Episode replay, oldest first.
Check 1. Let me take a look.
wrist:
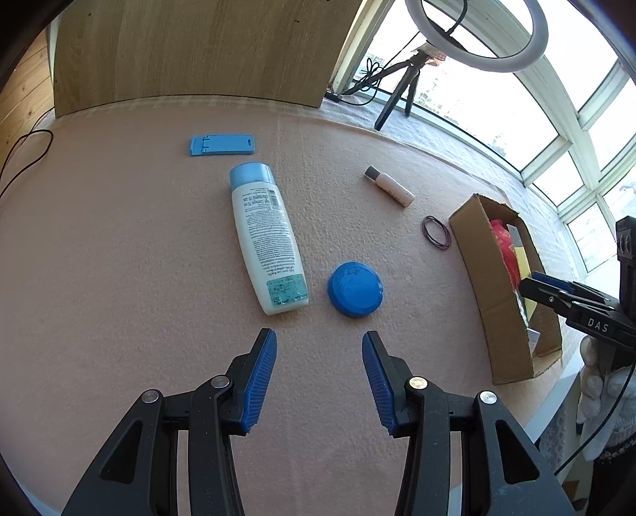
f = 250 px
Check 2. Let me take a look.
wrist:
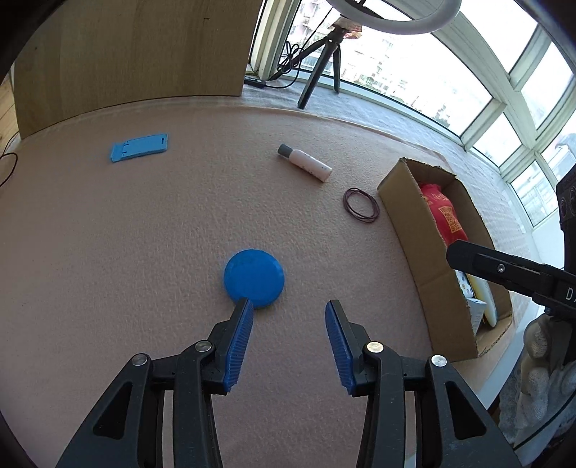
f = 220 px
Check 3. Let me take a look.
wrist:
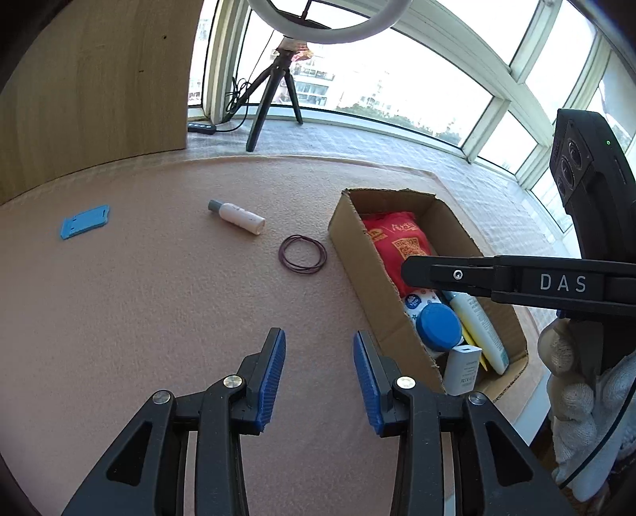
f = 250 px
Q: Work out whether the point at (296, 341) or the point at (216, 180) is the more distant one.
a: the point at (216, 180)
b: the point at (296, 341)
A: a
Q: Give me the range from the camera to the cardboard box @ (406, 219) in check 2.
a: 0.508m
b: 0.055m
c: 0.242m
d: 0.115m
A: c
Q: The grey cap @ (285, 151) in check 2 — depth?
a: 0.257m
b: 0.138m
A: a
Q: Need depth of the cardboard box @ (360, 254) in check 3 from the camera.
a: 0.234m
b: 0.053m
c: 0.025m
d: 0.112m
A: a
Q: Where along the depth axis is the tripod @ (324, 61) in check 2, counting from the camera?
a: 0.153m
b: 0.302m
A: b
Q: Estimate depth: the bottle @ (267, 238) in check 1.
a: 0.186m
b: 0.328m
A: a
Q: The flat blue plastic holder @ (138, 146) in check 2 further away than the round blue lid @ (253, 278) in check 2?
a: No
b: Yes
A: b
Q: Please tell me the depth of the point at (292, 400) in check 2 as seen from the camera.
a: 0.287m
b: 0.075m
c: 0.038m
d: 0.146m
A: d
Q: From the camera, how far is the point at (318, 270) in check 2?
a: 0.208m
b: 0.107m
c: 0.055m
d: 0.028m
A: a
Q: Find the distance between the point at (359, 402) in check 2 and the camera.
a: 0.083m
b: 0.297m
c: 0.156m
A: c
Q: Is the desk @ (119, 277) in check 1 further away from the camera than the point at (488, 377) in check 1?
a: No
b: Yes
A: a
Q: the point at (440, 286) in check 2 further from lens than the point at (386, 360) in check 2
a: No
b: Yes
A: b
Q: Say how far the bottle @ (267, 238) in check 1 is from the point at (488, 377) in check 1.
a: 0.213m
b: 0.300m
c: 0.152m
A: b
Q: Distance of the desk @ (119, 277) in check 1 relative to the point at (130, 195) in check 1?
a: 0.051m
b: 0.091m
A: b
